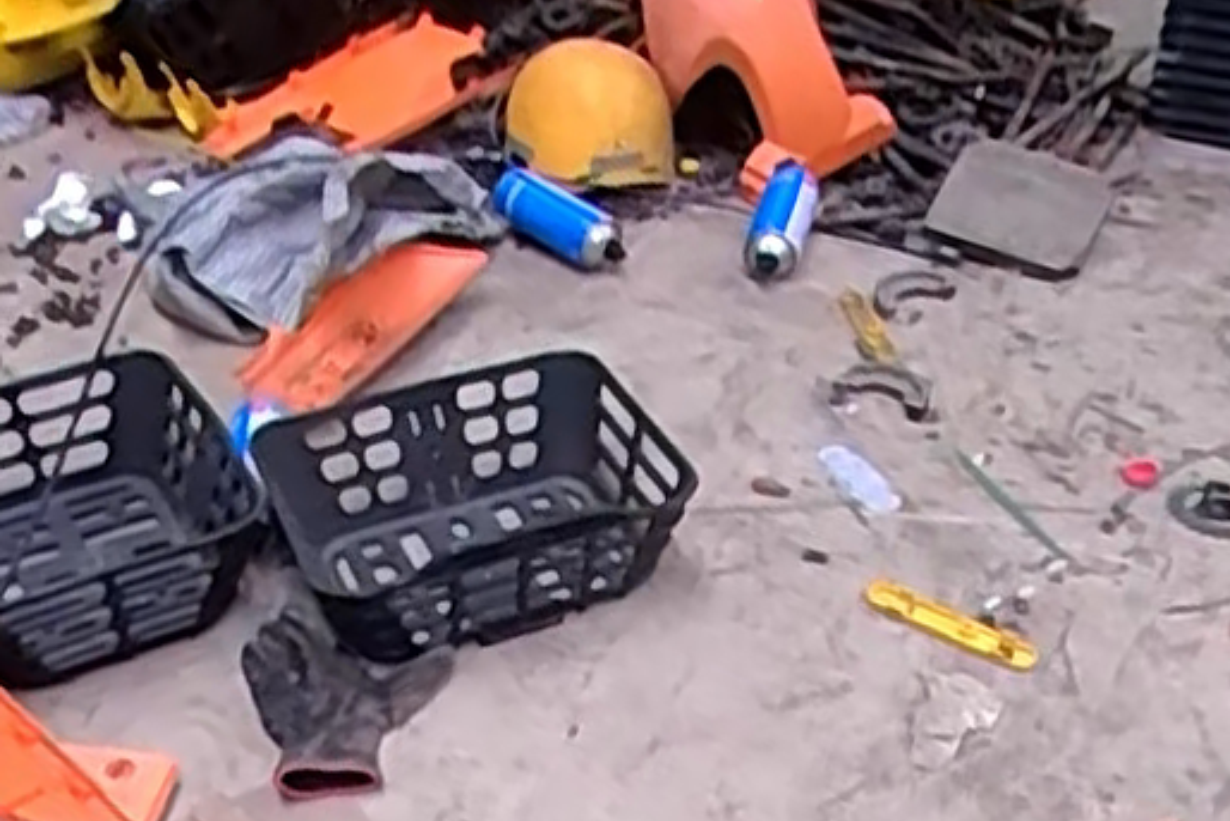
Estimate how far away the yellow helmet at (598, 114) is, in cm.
175.1
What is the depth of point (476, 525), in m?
1.220
